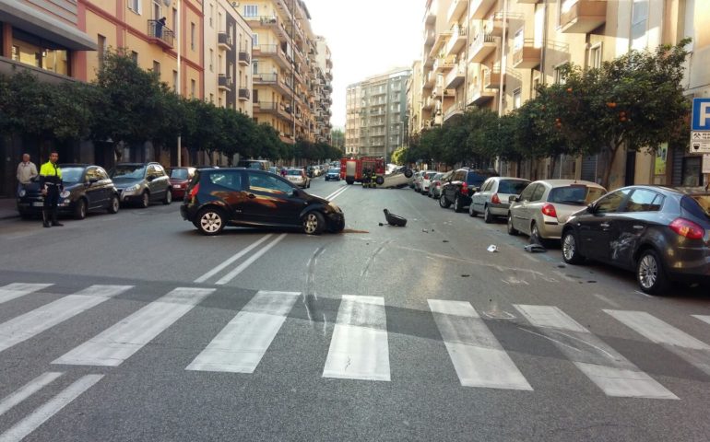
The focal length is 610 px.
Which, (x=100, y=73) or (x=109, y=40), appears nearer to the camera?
(x=100, y=73)

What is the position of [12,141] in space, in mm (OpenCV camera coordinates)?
(-12645, -2944, 22625)

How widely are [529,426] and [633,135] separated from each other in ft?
45.8

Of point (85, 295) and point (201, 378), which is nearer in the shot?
point (201, 378)

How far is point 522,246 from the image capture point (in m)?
13.2

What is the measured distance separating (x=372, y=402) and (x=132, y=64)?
933 inches

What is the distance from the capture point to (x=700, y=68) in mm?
16703

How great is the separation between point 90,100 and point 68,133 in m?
2.94

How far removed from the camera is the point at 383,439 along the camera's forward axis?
3.49 m

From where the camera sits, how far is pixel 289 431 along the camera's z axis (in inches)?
140

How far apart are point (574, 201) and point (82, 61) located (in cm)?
2292

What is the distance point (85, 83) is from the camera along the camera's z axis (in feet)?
78.7

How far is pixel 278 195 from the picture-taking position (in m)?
13.8

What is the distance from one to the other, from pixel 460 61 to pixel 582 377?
5243 centimetres

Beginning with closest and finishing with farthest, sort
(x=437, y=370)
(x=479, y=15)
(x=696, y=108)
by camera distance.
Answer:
1. (x=437, y=370)
2. (x=696, y=108)
3. (x=479, y=15)

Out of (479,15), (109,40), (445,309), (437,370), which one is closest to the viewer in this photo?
(437,370)

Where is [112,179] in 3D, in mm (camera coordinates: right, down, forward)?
(-8554, -1477, 21578)

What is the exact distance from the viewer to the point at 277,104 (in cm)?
7225

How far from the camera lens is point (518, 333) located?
590cm

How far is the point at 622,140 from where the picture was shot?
16328 mm

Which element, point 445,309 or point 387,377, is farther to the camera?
point 445,309

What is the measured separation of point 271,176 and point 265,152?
128 ft

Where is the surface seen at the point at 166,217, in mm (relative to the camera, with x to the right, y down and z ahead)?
(-5519, -94, 17938)
